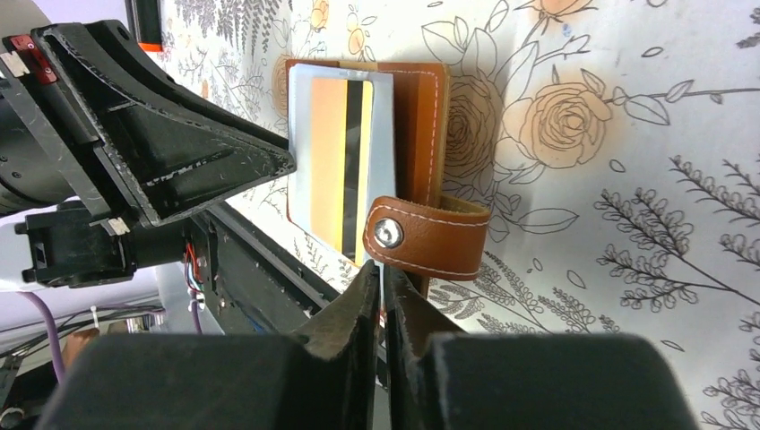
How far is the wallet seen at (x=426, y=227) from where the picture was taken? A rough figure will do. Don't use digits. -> one hundred fifteen millimetres
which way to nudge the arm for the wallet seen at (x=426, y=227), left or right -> right
